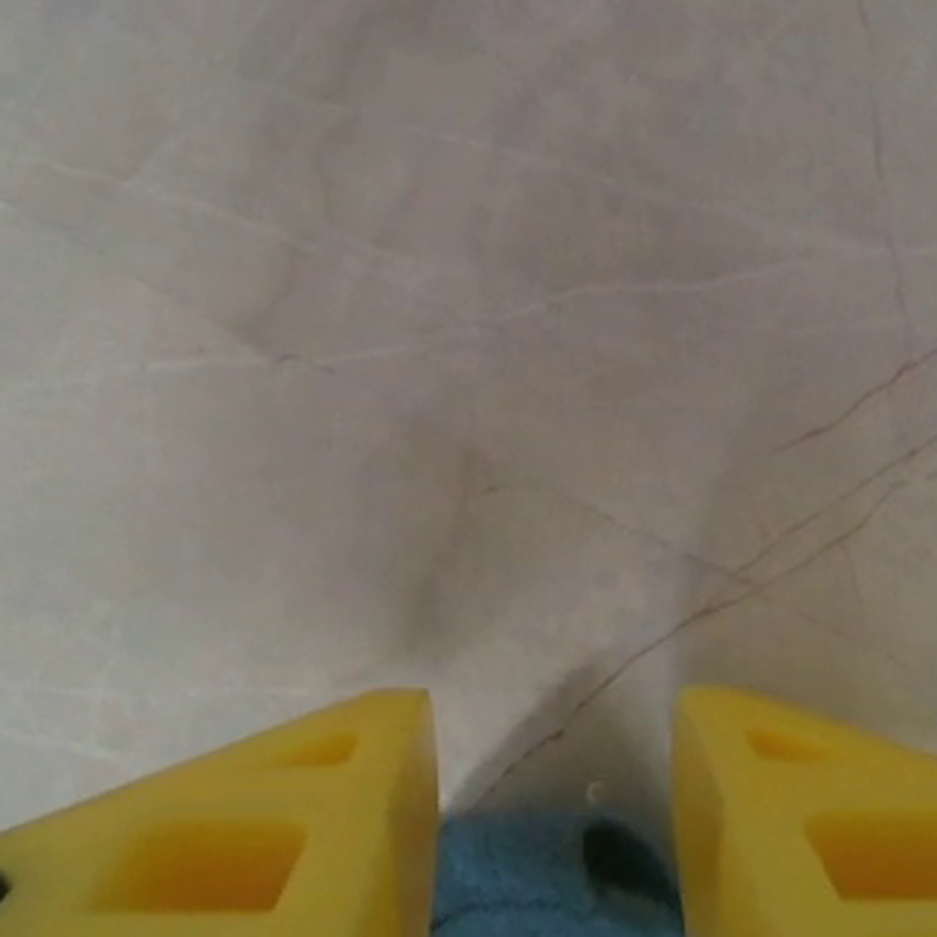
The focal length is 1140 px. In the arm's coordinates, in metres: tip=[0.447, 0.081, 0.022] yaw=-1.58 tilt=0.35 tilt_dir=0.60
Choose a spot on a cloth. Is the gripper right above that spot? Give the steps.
Cloth: at (555, 900)
Where the gripper would land: (568, 697)
Offset right in the image ≈ -0.001 m
Offset up in the image ≈ -0.019 m
Image right, in the arm's axes = (cos(yaw), sin(yaw)) = (cos(-1.58), sin(-1.58)) = (-0.009, -1.000)
Image up, in the arm's axes = (-sin(yaw), cos(yaw)) = (1.000, -0.009)
Move = offset right × image right + offset up × image up = -0.001 × (-0.009, -1.000) + (-0.019) × (1.000, -0.009) = (-0.019, 0.001) m
Goal = tip + move = (0.447, 0.081) + (-0.019, 0.001) = (0.428, 0.082) m
Distance to move = √((-0.019)² + 0.001²) = 0.019 m
Lined up (within 0.02 m)? 0.019 < 0.02, so yes
